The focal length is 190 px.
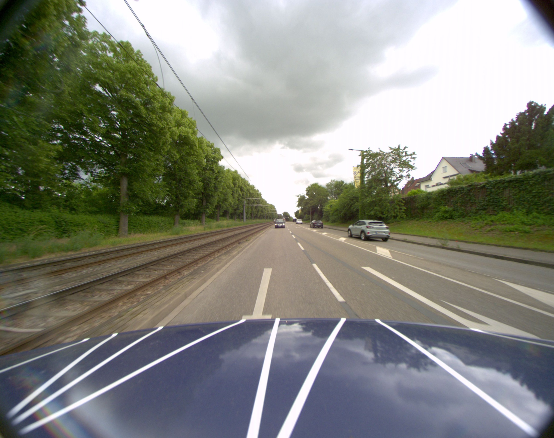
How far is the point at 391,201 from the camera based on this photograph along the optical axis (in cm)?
2205

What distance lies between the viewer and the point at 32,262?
24.3 feet

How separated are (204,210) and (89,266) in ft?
78.8

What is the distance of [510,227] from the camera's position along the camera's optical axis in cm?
1201

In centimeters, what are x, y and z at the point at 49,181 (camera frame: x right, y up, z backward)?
(-1368, 237, -1165)

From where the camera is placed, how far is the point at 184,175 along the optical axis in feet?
71.6

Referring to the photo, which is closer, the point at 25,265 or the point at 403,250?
the point at 25,265

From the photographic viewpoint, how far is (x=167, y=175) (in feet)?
72.1

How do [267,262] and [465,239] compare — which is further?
[465,239]

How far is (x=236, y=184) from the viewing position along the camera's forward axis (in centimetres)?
4625

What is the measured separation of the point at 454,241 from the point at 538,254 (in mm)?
4277

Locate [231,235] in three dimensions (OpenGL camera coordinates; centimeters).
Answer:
(-500, -154, -2073)

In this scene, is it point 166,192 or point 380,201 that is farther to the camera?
point 380,201

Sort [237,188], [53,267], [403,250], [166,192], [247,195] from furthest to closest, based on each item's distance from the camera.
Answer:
[247,195] → [237,188] → [166,192] → [403,250] → [53,267]

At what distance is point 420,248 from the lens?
11.4m

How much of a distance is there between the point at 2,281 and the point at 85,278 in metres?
2.36

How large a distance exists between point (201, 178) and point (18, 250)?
23.0 m

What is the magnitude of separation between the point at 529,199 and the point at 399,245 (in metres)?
8.14

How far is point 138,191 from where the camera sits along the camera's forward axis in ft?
51.2

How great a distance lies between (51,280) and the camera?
5799mm

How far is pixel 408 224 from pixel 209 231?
914 inches

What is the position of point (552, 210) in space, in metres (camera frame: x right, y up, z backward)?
(14.73, 0.60, -10.45)

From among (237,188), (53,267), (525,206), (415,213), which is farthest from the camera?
(237,188)
